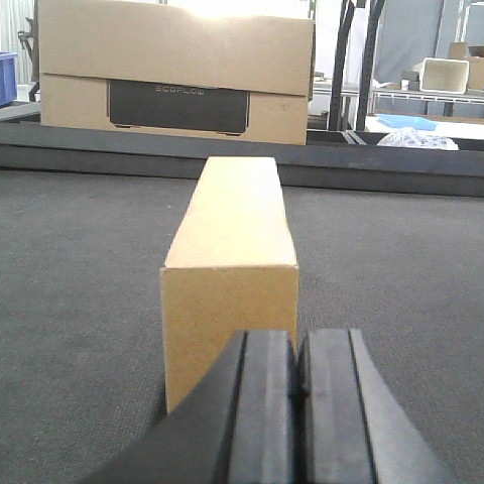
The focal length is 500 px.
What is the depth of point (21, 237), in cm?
60.3
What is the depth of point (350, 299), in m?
0.515
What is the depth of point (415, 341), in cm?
44.7
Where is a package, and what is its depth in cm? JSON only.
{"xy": [128, 66], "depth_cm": 87.2}
